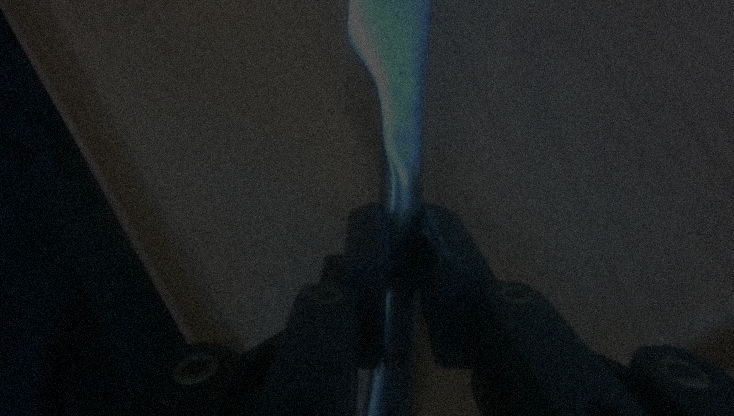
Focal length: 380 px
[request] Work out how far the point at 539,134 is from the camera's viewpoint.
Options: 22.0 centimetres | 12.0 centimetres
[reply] 12.0 centimetres
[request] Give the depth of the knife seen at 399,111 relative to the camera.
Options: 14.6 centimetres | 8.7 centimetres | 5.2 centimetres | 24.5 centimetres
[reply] 8.7 centimetres
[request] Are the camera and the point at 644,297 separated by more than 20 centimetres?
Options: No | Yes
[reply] No
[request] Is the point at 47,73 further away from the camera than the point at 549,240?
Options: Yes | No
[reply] Yes
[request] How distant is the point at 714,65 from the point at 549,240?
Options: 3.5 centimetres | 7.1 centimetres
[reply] 7.1 centimetres
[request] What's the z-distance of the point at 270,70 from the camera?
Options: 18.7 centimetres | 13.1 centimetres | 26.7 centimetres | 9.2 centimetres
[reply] 13.1 centimetres
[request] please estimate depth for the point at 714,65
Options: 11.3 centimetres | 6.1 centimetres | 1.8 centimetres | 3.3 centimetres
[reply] 11.3 centimetres
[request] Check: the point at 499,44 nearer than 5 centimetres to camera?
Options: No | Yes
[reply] No
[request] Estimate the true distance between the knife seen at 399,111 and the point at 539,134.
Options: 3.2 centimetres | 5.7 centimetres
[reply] 5.7 centimetres
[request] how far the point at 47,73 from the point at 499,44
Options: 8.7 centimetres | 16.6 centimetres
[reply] 16.6 centimetres
